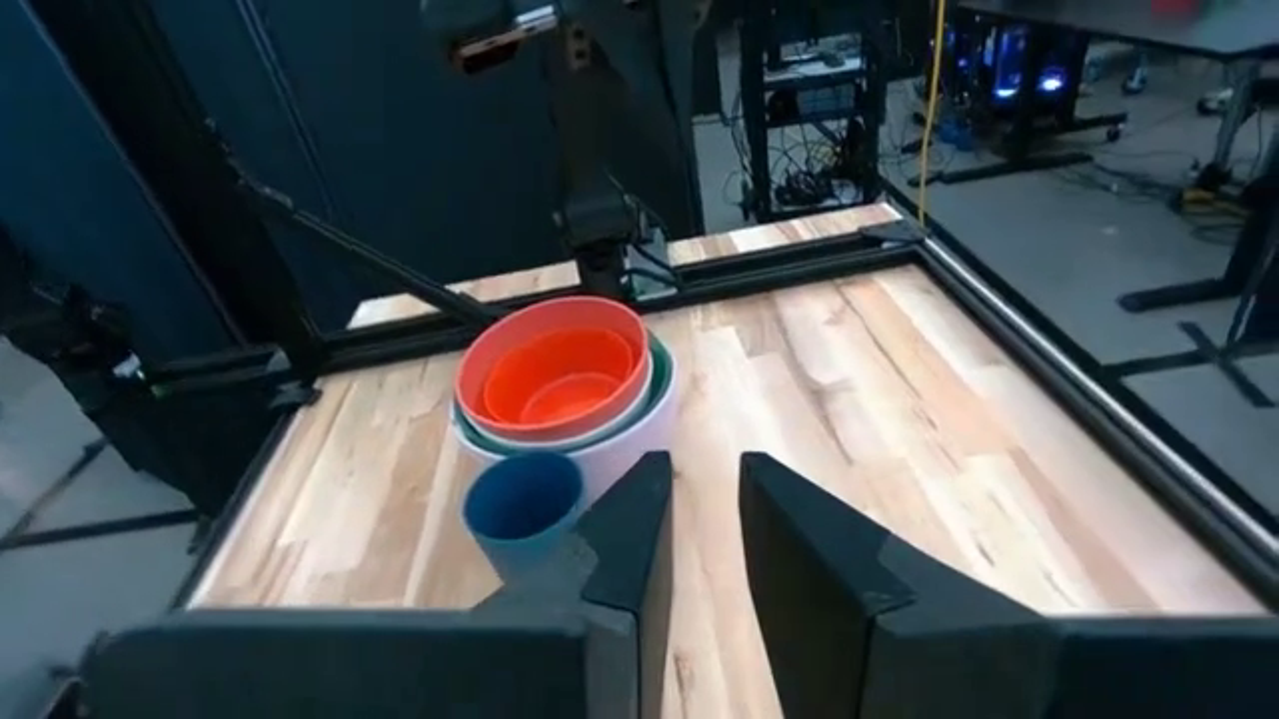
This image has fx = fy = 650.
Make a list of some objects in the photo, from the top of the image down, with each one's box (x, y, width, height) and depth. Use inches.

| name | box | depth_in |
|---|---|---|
| red bowl | [484, 328, 152, 97] | 22.2 |
| green bowl | [452, 334, 221, 121] | 20.2 |
| pink bowl | [452, 358, 225, 149] | 18.0 |
| blue cup | [462, 451, 122, 130] | 17.1 |

